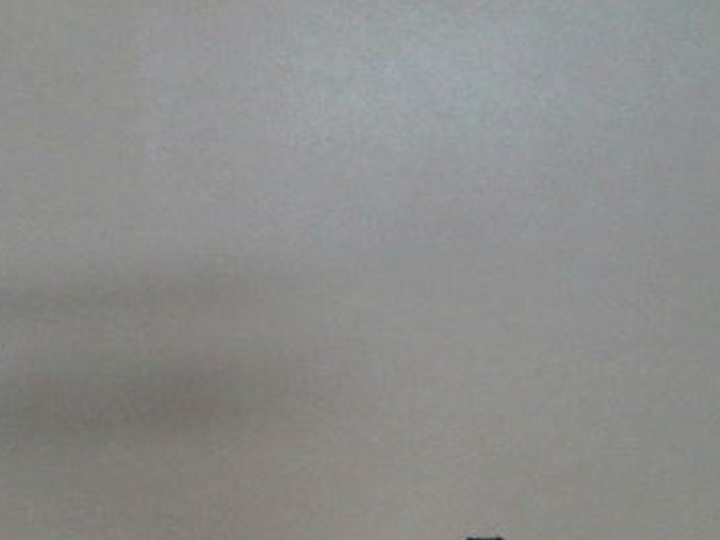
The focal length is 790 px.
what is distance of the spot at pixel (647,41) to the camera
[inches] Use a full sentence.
The photo places the spot at pixel (647,41) at a depth of 24.8 in.
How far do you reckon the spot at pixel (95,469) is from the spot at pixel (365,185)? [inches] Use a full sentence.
Taking depth into account, the spot at pixel (95,469) and the spot at pixel (365,185) are 12.8 in apart.
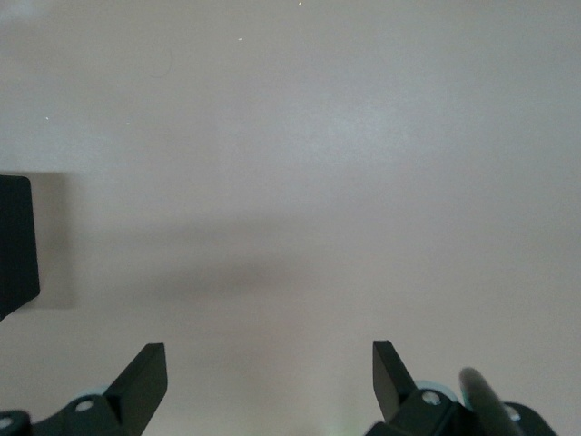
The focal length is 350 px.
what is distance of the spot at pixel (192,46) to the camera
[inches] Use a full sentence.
The photo places the spot at pixel (192,46) at a depth of 23.3 in.
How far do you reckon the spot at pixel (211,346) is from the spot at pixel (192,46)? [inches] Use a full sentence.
Taking depth into account, the spot at pixel (211,346) and the spot at pixel (192,46) are 21.3 in apart.
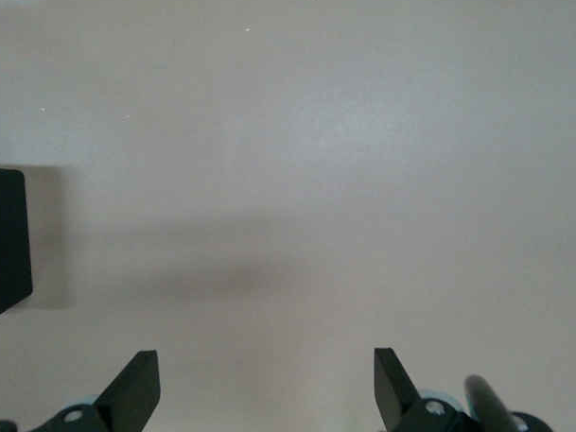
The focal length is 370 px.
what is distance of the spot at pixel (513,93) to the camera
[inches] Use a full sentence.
The photo places the spot at pixel (513,93) at a depth of 23.3 in.
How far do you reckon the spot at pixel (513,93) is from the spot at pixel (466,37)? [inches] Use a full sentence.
Taking depth into account, the spot at pixel (513,93) and the spot at pixel (466,37) are 4.7 in apart.
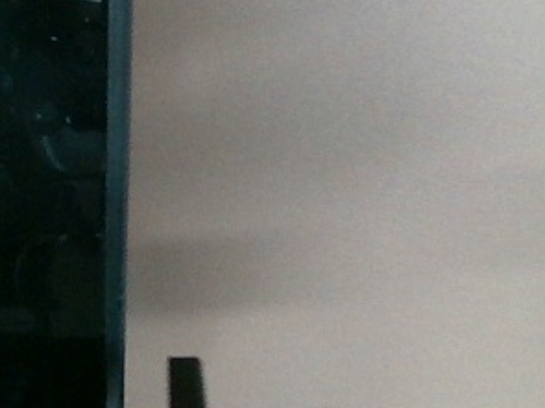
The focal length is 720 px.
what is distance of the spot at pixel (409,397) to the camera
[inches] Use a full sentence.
The photo places the spot at pixel (409,397) at a depth of 10.9 in.
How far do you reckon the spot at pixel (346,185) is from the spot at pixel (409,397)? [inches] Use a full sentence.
Taking depth into account, the spot at pixel (346,185) and the spot at pixel (409,397) are 3.4 in apart.
